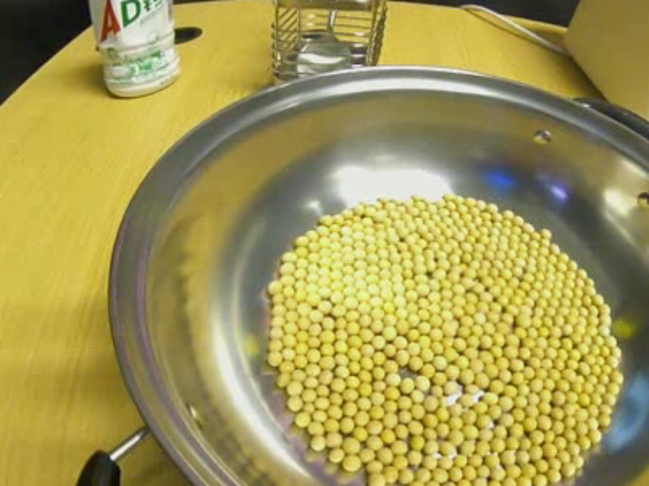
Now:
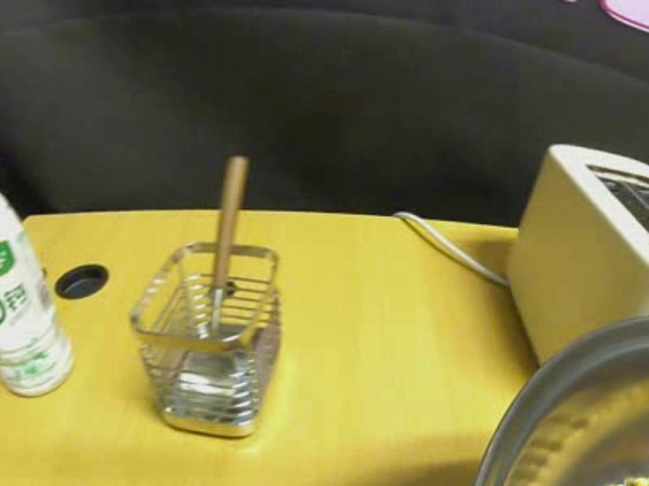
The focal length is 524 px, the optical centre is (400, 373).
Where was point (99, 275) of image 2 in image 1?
[193, 32]
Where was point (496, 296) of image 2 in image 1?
[560, 59]
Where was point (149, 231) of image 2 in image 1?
[233, 12]
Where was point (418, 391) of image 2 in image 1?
hidden
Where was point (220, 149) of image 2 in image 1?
out of view
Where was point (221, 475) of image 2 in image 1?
hidden
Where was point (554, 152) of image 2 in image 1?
out of view
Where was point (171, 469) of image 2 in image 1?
hidden
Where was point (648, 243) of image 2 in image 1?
out of view
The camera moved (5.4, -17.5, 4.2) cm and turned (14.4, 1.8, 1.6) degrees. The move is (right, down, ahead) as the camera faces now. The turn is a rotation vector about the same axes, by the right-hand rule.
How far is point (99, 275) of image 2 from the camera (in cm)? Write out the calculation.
Same point in image 1: (193, 32)
Lens distortion: too large to triangulate
Estimated depth ≈ 44.0 cm
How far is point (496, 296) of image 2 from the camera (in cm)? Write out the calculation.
Same point in image 1: (560, 59)
Lens distortion: too large to triangulate
Estimated depth ≈ 50.8 cm
